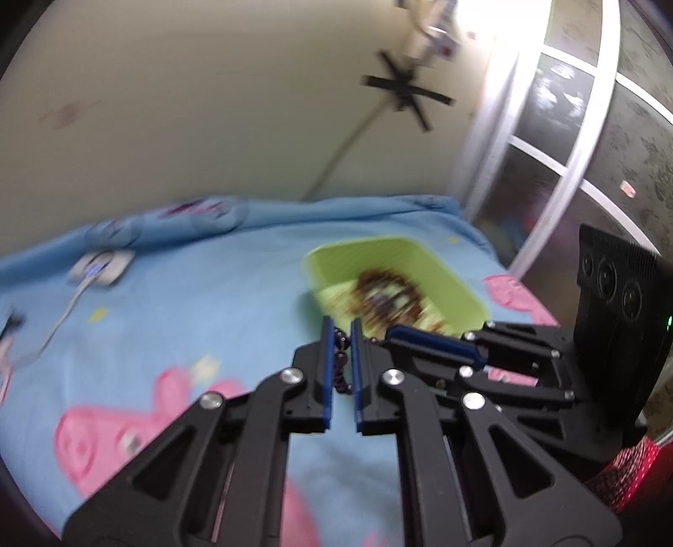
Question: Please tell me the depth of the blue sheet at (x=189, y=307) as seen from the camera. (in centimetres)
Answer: 24.5 cm

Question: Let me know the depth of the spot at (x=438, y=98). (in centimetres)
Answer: 40.5 cm

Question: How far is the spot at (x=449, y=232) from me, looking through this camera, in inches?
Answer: 20.2 in

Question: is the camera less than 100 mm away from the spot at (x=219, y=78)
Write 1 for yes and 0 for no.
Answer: 0

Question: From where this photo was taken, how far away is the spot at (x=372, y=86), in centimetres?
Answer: 33.4 cm

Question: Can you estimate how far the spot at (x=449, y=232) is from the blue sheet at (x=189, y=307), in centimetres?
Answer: 49.3 cm

